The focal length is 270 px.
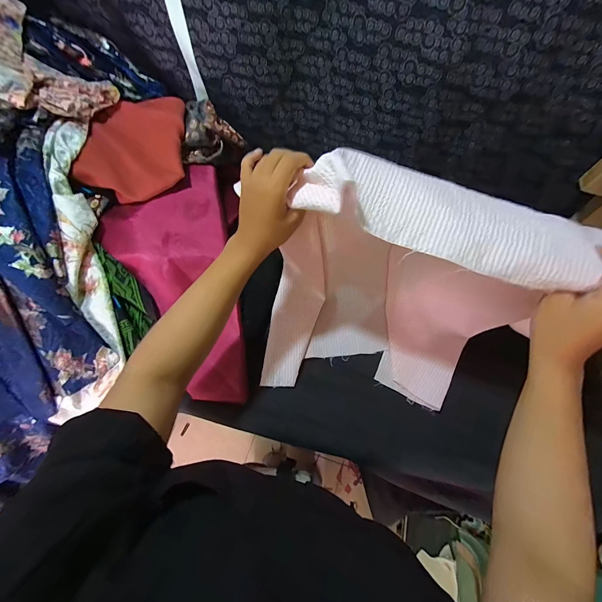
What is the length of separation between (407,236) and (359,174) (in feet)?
0.277

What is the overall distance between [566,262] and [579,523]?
242mm

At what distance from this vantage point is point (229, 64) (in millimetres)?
576

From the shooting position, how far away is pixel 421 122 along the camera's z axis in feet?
1.913

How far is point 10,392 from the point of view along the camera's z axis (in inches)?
16.43

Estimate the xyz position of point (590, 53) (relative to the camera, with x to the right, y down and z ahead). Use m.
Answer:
(0.468, -0.401, 0.443)

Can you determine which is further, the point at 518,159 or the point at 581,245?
the point at 518,159

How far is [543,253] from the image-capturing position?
0.267 m

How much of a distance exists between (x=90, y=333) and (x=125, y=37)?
26.33 inches

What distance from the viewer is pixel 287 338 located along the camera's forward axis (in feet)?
1.628

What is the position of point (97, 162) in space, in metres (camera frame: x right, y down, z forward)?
(-0.358, -0.244, 0.481)

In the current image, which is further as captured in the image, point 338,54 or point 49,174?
point 338,54

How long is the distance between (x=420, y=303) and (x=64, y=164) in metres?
0.661

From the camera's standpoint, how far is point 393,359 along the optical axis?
1.604 feet

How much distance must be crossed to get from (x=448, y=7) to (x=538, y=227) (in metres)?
0.423

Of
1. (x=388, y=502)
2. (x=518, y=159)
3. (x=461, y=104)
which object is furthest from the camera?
(x=388, y=502)

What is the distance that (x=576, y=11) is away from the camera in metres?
0.408

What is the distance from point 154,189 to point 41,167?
0.153m

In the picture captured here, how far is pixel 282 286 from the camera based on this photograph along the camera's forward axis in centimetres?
51.6

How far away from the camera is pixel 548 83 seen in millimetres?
484

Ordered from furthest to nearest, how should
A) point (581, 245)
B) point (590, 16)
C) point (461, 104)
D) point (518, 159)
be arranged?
point (518, 159) → point (461, 104) → point (590, 16) → point (581, 245)

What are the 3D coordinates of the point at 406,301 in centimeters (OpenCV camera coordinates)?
(20.1, 0.2, 52.2)

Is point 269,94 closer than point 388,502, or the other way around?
point 269,94
